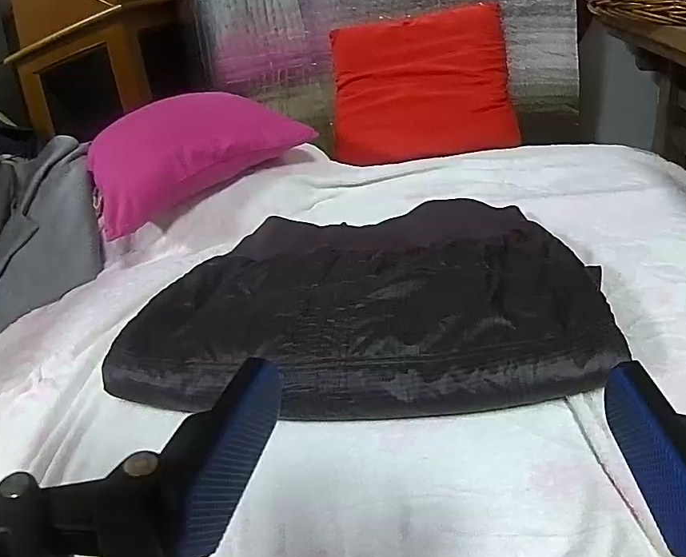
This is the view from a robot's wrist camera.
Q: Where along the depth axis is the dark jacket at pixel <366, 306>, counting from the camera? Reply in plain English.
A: About 46.5 centimetres from the camera.
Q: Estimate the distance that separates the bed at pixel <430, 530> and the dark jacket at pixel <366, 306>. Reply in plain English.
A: Estimated: 21.4 centimetres.
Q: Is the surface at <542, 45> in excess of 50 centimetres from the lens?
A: Yes.
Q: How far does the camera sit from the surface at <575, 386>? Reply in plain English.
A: 37.1 centimetres from the camera.
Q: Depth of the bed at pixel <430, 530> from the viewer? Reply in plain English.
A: Roughly 33.6 centimetres from the viewpoint.
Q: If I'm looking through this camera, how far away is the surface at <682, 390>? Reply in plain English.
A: The depth is 36.0 centimetres.
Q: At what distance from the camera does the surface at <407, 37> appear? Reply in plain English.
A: About 103.9 centimetres from the camera.
